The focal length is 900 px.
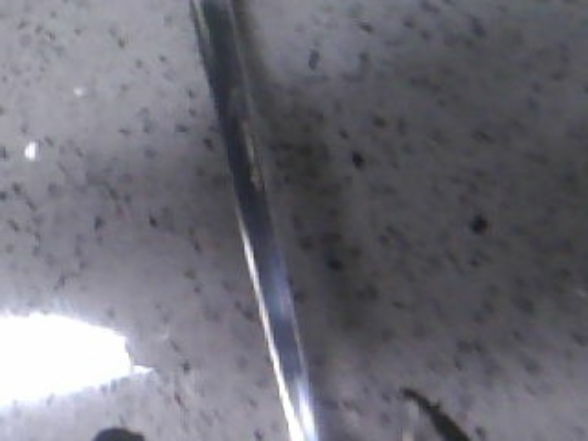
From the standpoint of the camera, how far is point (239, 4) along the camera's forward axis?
0.560ft

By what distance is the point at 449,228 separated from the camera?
0.179m

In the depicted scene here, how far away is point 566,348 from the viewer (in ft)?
0.603

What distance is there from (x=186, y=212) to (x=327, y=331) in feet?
0.121

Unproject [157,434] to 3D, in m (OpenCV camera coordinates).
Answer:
(-0.028, 0.043, 0.181)

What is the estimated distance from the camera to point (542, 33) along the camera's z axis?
0.175 m

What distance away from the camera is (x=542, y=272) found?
18.1cm

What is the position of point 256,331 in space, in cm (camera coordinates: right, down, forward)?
(-0.8, 2.2, 17.9)

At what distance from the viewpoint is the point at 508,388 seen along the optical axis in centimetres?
18.4

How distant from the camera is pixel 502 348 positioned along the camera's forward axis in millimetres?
183

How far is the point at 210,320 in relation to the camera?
0.178 metres

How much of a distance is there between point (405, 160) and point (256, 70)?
0.034 metres

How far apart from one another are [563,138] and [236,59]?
2.56 inches

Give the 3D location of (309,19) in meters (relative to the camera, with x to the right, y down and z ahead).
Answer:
(0.003, -0.038, 0.172)

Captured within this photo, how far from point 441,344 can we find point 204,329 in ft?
0.156

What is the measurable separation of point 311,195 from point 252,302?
0.079ft

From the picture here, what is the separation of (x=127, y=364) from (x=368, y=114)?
68 mm

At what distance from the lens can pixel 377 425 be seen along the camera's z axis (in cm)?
18.3
